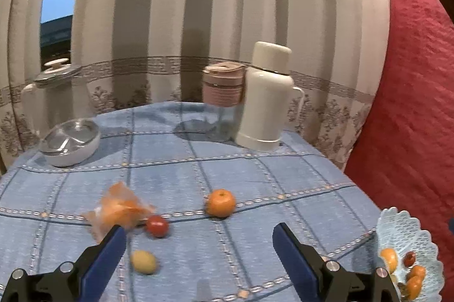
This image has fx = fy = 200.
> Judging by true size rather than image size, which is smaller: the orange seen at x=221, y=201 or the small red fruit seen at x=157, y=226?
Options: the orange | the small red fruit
the small red fruit
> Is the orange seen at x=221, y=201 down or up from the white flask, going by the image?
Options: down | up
down
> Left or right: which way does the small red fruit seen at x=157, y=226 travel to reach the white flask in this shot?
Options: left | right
right
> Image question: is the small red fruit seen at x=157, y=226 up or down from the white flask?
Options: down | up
down
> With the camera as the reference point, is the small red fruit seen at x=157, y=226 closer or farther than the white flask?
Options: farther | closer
closer
